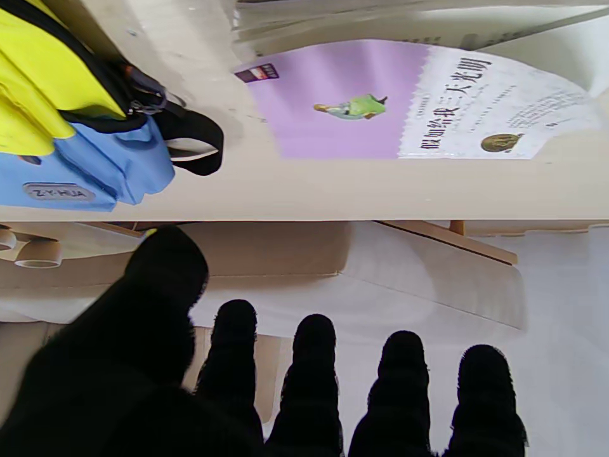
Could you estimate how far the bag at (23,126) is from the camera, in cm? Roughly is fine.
24 centimetres

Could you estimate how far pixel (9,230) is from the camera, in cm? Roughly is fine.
77 centimetres

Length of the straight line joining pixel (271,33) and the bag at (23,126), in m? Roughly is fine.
0.18 metres

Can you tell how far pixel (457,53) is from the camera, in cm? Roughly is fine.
20 centimetres

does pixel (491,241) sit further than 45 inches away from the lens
no

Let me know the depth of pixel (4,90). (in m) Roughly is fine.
0.22 metres

